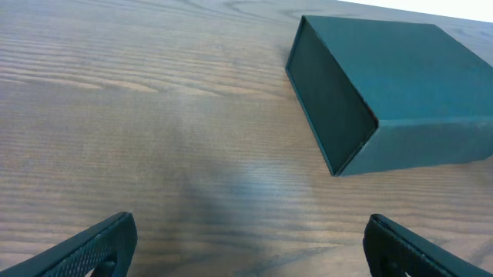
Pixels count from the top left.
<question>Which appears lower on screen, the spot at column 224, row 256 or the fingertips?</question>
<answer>The spot at column 224, row 256 is lower in the shot.</answer>
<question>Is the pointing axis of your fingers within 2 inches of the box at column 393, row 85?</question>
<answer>No.</answer>
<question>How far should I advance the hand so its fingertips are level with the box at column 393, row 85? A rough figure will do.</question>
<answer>16 centimeters along the approach axis.</answer>
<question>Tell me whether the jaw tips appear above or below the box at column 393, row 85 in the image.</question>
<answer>The jaw tips appear below the box at column 393, row 85 in the image.</answer>
